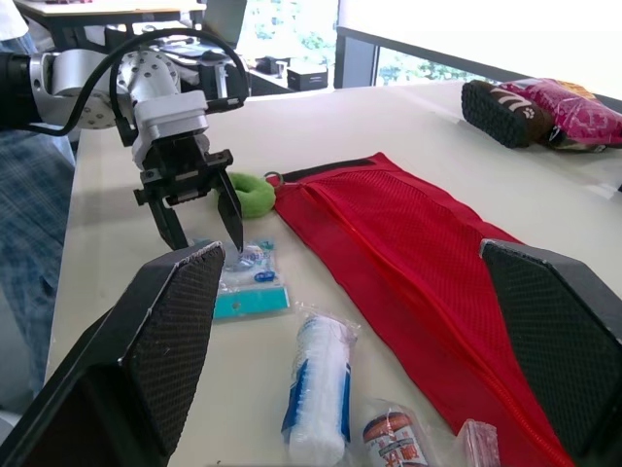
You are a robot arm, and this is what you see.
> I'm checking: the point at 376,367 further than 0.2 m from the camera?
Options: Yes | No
Yes
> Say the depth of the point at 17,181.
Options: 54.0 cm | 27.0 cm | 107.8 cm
54.0 cm
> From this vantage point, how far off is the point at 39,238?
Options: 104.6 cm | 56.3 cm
56.3 cm
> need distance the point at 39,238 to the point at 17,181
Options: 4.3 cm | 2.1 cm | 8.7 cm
8.7 cm
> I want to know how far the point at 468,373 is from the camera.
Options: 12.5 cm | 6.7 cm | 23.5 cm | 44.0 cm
23.5 cm
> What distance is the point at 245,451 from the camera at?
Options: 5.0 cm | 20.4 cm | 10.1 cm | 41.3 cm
20.4 cm
